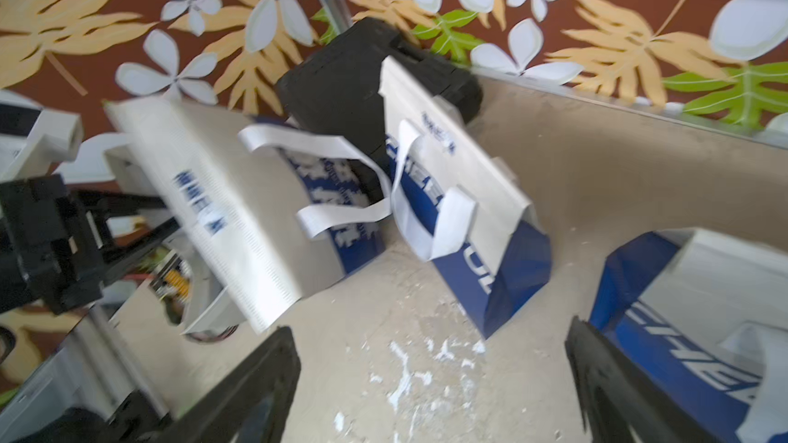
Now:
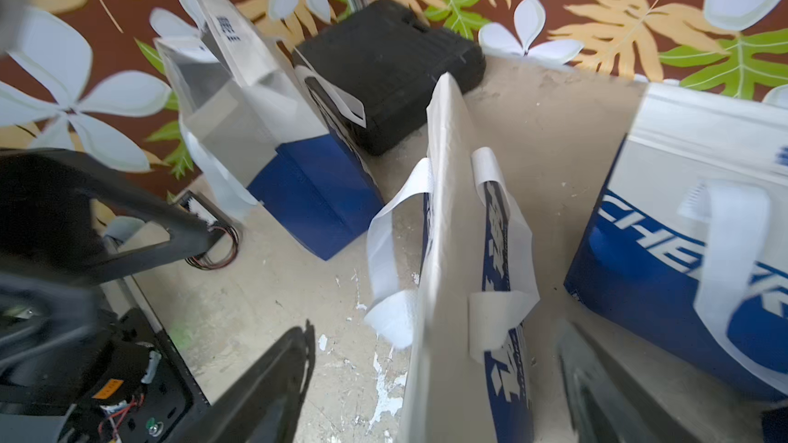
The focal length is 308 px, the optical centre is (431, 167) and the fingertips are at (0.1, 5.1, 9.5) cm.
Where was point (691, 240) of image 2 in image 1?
[733, 368]
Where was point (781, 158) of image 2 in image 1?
out of view
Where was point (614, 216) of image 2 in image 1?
[644, 321]
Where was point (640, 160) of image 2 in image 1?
[679, 295]
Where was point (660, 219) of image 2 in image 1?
[697, 342]
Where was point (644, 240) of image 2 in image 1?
[678, 352]
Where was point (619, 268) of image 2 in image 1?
[648, 368]
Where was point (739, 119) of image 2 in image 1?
out of view
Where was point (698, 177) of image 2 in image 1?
[745, 320]
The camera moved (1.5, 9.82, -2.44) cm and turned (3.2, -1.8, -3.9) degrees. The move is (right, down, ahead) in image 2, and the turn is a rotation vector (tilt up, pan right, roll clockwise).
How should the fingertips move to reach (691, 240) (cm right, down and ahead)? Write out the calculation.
Same point in image 1: (733, 368)
Lens distortion: small
With the camera's turn undone = (733, 368) rotated by (-3.2, 1.8, 3.9) degrees = (750, 423)
Shift in y = 423 - 240 = 183 px
Pixels from centre = 423 - 167 = 256 px
Depth = (focal length * move down - pixels from centre * move ahead) / shift = (308 * 9.82 - 256 * (-2.44)) / 183 = (3024.56 - (-624.64)) / 183 = 3649.2 / 183 = 19.9 cm
Right of the camera ≈ 16.8 cm
Down from the camera ≈ 4.4 cm
Offset = (right, down, depth) - fingertips = (16.8, 4.4, 19.9) - (0.1, 5.1, 9.5) = (16.7, -0.7, 10.4) cm
Between the fingers? no
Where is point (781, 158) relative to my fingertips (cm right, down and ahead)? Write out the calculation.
Same point in image 1: out of view, so can't triangulate
Depth ≈ 16.4 cm
Right of the camera = (x - centre x) * depth / focal length = (781 - 431) * 16.4 / 308 = 18.6 cm
Down from the camera = (y - centre y) * depth / focal length = (158 - 167) * 16.4 / 308 = -0.5 cm
Offset = (right, down, depth) - fingertips = (18.6, -0.5, 16.4) - (0.1, 5.1, 9.5) = (18.5, -5.6, 6.9) cm
Between the fingers? no
